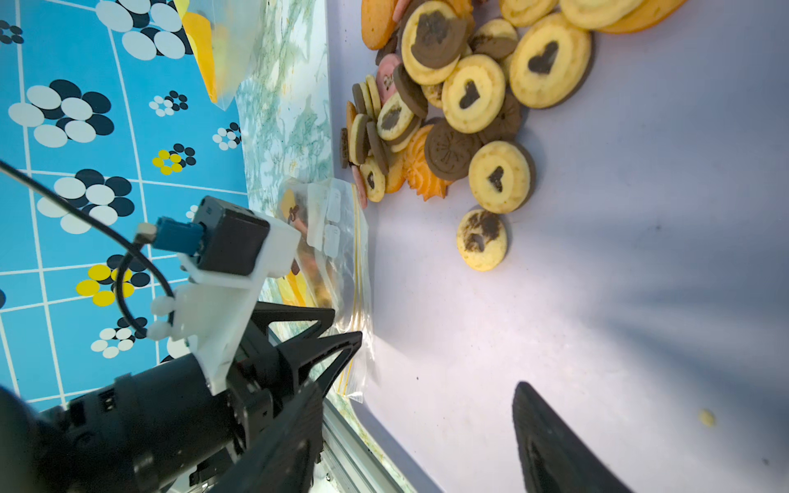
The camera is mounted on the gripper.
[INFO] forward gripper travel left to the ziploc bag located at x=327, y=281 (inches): 7.3
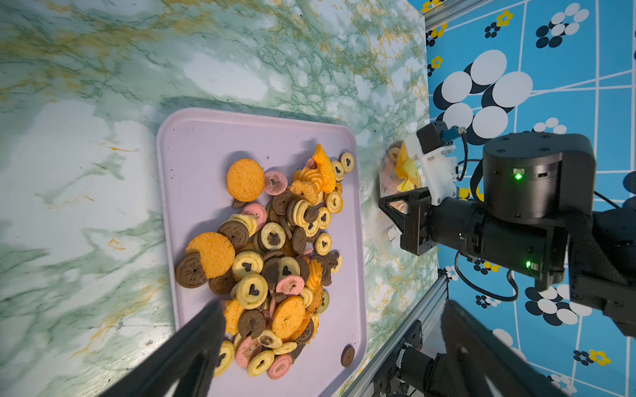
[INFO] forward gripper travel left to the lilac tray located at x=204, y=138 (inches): 6.2
